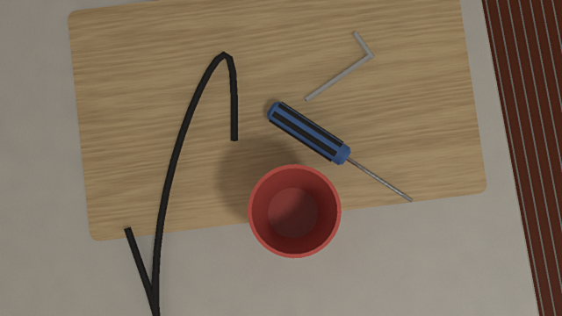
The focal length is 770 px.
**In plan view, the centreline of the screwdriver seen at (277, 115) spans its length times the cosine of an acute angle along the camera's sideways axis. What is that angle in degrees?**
33

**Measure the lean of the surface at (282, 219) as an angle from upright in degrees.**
90

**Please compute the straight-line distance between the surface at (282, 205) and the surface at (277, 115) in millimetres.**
79

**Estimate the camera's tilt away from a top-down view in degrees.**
5

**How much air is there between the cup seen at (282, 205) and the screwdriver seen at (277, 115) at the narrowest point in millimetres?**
29

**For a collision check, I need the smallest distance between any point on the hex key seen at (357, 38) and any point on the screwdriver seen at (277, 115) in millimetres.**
14

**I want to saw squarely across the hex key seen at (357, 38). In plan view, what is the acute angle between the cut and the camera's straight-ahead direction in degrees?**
35

